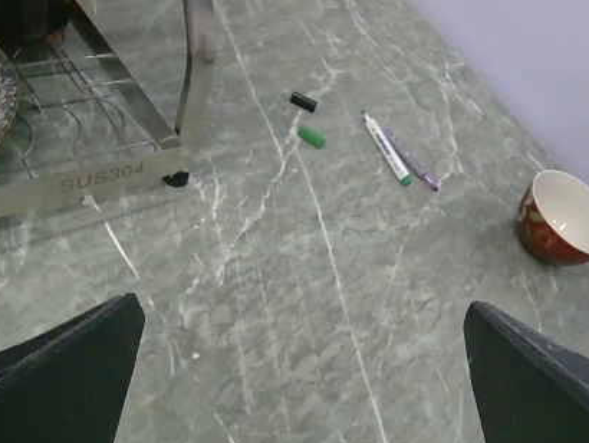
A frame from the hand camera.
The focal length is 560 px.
How far is the spot at pixel <230, 272> located from the spot at pixel <368, 295>? Give it in cm. Say it as you would aloud. thirteen centimetres
Could you check which is nearer to the camera, the spot at pixel <17, 386> or the spot at pixel <250, 210>? the spot at pixel <17, 386>
What's the z-distance of the spot at pixel <230, 272> from the camera? Give it in cm. Say it as you would aloud. forty-eight centimetres
The spot at pixel <334, 212> — depth? Give it in cm. Say it as you would aloud. fifty-seven centimetres
Depth check: which is nearer the camera, the spot at pixel <69, 337> or the spot at pixel <502, 38>? the spot at pixel <69, 337>
What distance is the spot at pixel <368, 295> from the camera at? Give it in cm. Say it as you would aloud. fifty-two centimetres
